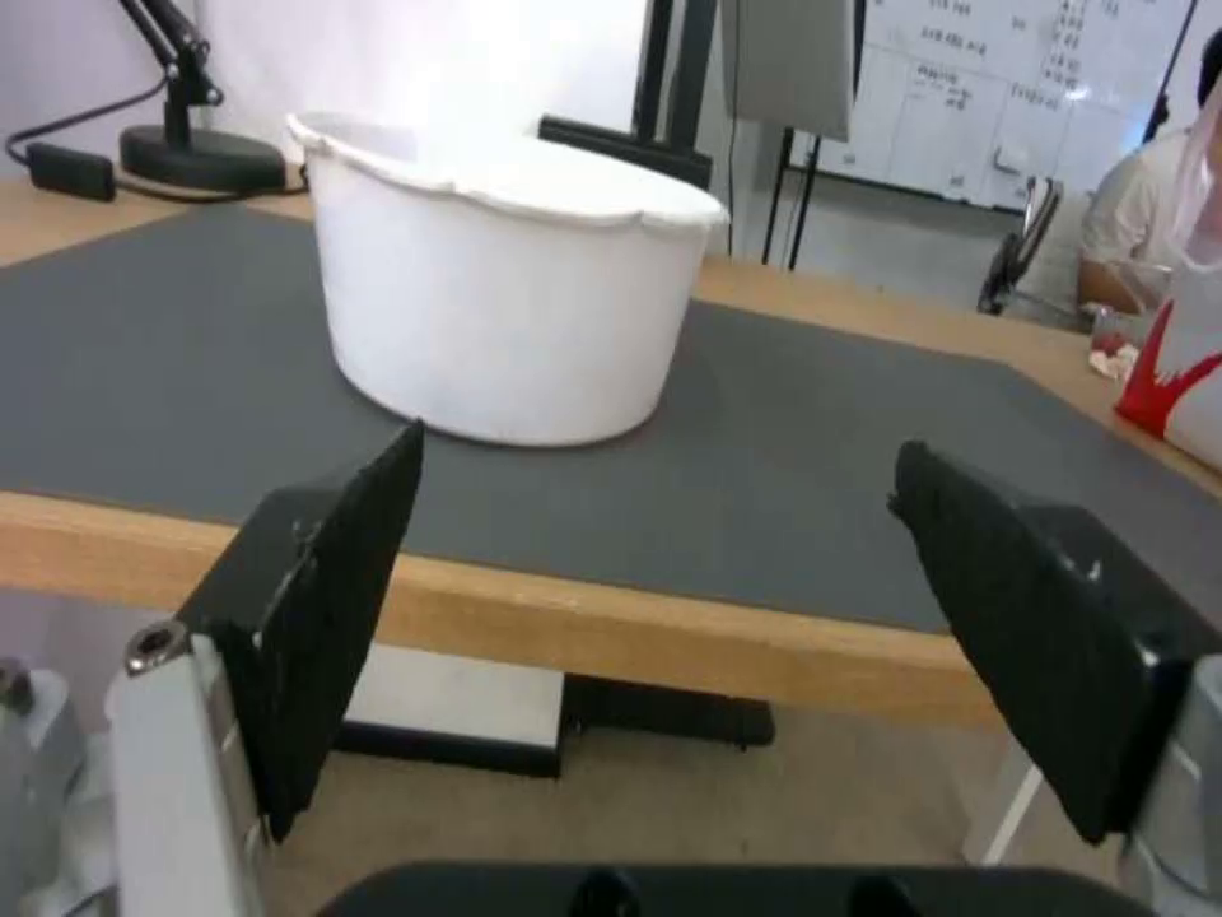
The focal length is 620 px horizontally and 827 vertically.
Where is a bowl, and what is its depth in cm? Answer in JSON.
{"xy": [503, 299], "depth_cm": 27.5}
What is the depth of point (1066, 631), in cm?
8.6
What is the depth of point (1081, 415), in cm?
55.6
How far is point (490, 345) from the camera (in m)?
0.286
